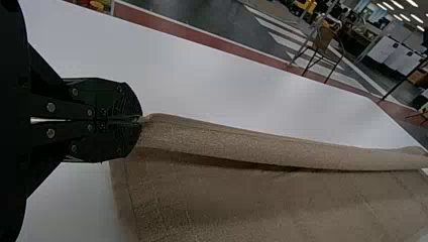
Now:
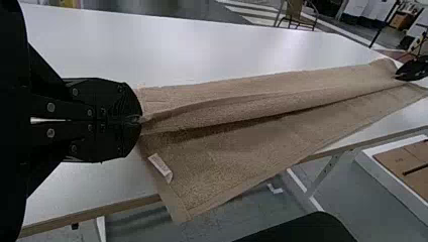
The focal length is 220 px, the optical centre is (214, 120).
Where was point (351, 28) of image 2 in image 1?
[371, 73]
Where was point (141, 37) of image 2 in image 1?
[170, 75]
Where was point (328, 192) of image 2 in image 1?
out of view
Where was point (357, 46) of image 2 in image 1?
[389, 121]
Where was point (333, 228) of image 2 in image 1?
out of view
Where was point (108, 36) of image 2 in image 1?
[132, 68]
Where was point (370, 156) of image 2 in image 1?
hidden
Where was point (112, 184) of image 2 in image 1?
out of view
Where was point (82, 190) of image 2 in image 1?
out of view
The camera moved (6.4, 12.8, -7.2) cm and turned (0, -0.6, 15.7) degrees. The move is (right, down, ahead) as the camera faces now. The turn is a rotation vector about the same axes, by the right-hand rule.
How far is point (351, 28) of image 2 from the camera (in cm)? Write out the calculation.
Match in image 1: (371, 73)
Lens distortion: small
Corrected for the turn = (371, 73) rotated by (0, 0.6, -15.7) degrees = (356, 31)
Disparity in x = 356 − 351 = 5 px, too small to triangulate
Estimated depth ≈ 675.6 cm
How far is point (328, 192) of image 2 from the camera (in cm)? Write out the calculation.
Match in image 1: out of view, so can't triangulate
Estimated depth ≈ 134.9 cm
